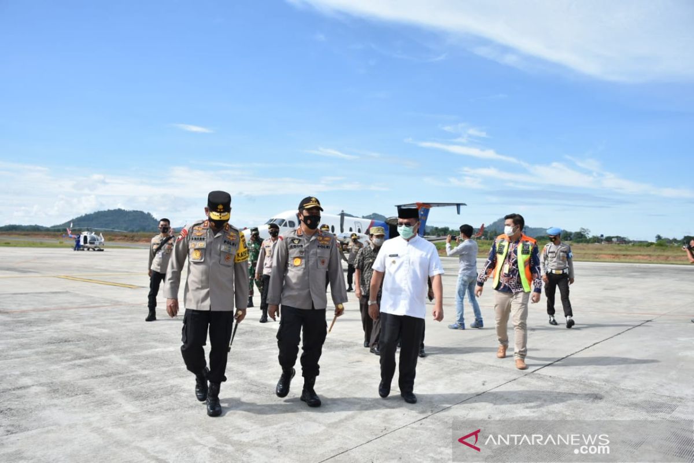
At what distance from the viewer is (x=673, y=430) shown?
4305 millimetres

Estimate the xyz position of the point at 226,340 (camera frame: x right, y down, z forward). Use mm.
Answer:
(-1199, 1089, 4902)

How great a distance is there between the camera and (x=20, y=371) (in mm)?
5887

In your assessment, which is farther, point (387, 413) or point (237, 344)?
point (237, 344)

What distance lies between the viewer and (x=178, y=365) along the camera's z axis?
6305mm

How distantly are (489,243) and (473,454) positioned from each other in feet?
253

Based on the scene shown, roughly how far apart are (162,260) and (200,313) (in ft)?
18.7

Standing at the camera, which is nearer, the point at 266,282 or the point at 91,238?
the point at 266,282

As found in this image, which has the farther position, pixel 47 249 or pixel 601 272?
pixel 47 249

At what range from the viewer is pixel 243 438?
4027 millimetres

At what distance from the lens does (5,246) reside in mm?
52031

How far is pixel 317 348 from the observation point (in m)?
5.05

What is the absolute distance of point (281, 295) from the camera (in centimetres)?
509

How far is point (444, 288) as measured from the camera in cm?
1730

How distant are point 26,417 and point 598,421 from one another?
17.1 ft

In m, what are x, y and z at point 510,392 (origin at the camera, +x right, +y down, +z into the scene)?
(1.79, 1.76, 5.37)

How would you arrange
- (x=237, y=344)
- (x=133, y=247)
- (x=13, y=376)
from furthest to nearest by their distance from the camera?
(x=133, y=247), (x=237, y=344), (x=13, y=376)

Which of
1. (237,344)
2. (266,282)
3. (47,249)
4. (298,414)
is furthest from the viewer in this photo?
(47,249)

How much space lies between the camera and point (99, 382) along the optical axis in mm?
5500

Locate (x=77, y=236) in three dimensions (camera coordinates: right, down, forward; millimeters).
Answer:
(-26340, 480, 47906)

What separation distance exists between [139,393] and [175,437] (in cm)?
136

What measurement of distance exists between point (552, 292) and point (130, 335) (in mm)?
8067

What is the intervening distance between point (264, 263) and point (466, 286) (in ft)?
13.5
